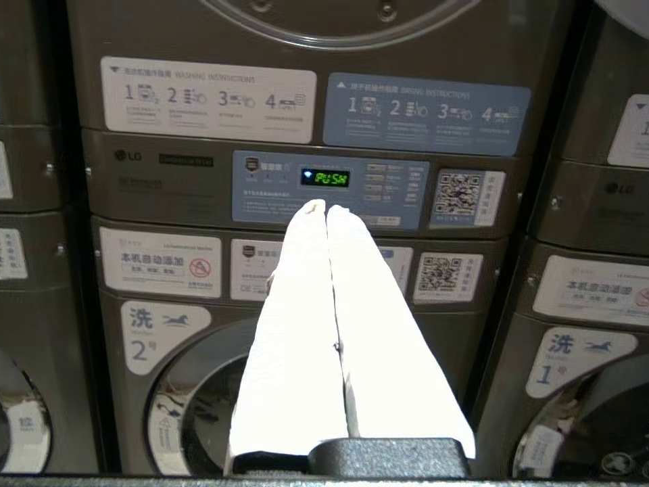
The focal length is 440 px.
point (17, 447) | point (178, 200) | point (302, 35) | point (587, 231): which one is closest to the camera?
point (302, 35)

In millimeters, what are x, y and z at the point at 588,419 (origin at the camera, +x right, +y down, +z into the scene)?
(479, 322, 854)

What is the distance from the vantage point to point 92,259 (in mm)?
731

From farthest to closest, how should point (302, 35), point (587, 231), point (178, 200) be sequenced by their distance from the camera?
point (587, 231) > point (178, 200) > point (302, 35)

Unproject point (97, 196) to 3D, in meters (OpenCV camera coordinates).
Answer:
(-0.339, -0.070, 0.638)

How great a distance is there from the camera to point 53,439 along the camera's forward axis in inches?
31.96

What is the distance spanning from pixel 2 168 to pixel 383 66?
55.5 centimetres

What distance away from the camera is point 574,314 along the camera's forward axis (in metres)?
0.766

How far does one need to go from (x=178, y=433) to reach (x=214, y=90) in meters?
0.618

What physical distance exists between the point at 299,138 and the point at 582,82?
0.401 meters

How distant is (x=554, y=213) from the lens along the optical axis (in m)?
0.719

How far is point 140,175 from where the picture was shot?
2.035 ft

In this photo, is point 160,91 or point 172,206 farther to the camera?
point 172,206

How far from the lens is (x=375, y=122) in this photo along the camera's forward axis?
2.037ft

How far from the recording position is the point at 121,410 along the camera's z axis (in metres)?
0.802

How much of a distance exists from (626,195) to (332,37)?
18.95 inches

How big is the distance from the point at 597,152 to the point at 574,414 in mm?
479

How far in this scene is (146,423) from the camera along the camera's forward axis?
80.5 centimetres

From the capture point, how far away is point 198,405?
804mm

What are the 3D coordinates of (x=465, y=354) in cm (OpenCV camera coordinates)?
(24.8, 19.8, 81.8)

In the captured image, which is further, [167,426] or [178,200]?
[167,426]

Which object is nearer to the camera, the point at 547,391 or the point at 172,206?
the point at 172,206
